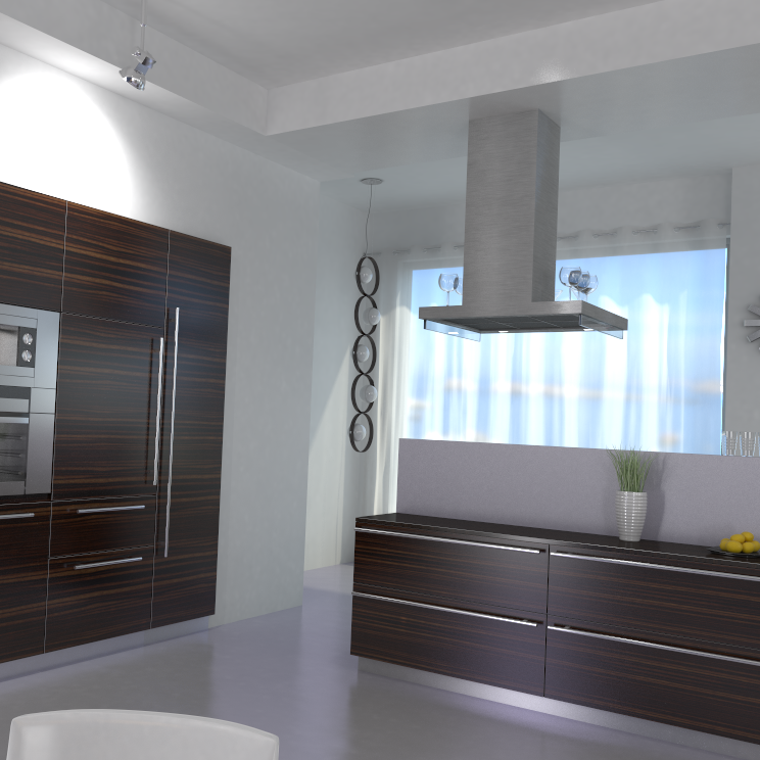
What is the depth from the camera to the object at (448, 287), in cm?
556.4
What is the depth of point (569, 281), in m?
5.098
